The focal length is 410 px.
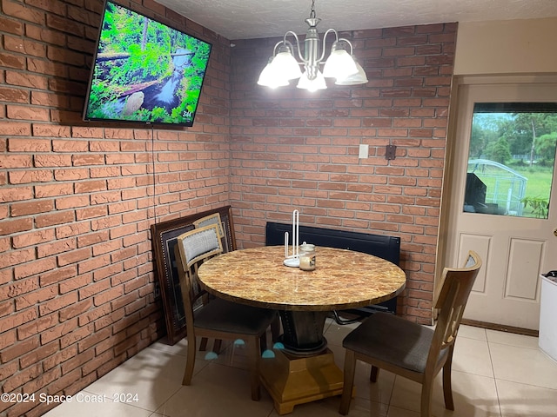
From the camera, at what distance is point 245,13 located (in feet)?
8.98

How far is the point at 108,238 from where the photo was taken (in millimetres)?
2385

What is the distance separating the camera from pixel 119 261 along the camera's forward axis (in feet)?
8.16

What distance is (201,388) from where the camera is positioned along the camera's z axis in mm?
2301

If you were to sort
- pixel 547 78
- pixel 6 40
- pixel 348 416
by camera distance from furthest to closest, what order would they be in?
1. pixel 547 78
2. pixel 348 416
3. pixel 6 40

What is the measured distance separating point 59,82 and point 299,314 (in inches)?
66.7

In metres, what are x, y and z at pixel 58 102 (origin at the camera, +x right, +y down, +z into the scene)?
(-1.08, -0.52, 2.01)

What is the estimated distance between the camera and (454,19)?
2760mm

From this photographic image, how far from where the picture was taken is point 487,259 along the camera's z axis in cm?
317

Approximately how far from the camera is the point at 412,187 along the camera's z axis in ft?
10.1

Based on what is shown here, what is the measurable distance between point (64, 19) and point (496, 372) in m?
3.16

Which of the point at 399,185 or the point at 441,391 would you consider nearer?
the point at 441,391

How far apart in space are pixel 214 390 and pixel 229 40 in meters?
2.69

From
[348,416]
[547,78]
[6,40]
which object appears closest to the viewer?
[6,40]

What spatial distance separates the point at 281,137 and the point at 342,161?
56 cm

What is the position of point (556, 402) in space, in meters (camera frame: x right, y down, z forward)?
(1.54, 1.08, 2.26)

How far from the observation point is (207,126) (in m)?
3.27

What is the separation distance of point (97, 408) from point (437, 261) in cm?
252

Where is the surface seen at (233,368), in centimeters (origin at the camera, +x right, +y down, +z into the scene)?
(-28, 99, 251)

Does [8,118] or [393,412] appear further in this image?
[393,412]

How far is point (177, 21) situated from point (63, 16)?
37.0 inches

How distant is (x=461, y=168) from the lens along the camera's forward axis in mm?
3150

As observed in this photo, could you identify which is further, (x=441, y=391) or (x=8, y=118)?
(x=441, y=391)
